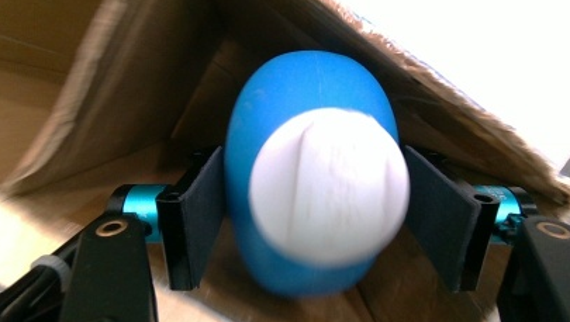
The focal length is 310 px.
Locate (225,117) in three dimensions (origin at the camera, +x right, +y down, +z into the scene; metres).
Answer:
(-0.048, -0.035, 0.247)

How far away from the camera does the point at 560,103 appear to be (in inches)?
10.31

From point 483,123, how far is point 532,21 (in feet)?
0.780

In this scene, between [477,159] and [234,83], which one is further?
[234,83]

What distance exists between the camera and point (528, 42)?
253 mm

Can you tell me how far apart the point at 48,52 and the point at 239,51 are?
127 millimetres

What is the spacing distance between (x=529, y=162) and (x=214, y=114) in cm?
20.7

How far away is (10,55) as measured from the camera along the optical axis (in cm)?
17.5

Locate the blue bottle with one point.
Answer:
[307, 175]

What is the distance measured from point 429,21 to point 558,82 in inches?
4.92

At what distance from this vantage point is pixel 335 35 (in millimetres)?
94

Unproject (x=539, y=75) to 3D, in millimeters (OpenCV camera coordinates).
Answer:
(217, -73, 258)

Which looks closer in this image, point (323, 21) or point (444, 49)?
point (323, 21)

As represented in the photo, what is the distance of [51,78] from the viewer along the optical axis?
0.642 feet

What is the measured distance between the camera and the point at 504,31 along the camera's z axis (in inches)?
9.89

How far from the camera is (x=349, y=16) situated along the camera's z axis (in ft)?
0.283

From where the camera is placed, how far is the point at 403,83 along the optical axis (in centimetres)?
8.5
